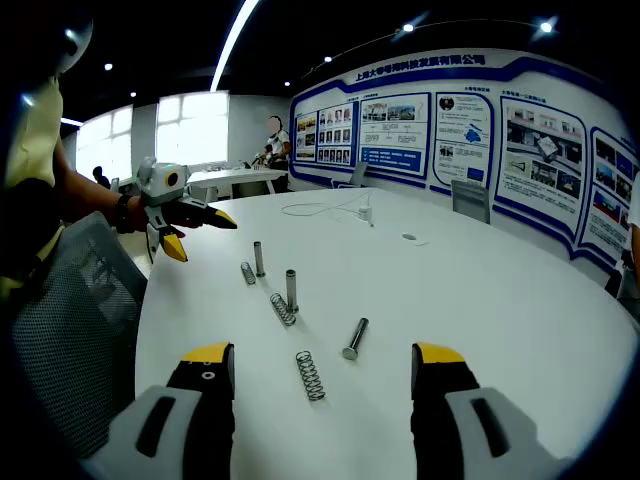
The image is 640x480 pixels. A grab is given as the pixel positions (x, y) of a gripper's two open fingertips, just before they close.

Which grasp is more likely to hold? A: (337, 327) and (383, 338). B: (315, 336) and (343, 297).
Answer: A

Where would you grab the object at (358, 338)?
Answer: [[344, 334], [370, 343]]

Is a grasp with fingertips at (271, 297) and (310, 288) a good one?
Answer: Yes

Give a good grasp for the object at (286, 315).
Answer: [[278, 284], [300, 304]]

